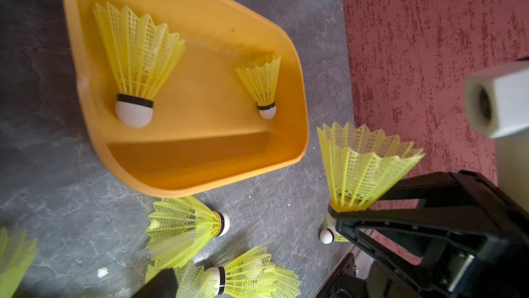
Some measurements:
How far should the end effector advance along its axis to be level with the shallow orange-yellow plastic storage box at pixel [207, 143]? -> The shallow orange-yellow plastic storage box at pixel [207, 143] is 161 millimeters ahead.
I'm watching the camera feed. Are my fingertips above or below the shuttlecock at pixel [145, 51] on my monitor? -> In the image, the fingertips are below the shuttlecock at pixel [145, 51].
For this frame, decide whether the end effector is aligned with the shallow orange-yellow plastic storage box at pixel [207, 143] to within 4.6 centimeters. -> No.
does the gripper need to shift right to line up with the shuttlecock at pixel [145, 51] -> No.
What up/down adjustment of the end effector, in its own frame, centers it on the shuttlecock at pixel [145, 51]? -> The TCP, moving up or down in the end effector's frame to center on the shuttlecock at pixel [145, 51], needs to go 90 millimeters up.
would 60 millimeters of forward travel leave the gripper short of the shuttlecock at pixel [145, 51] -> Yes.
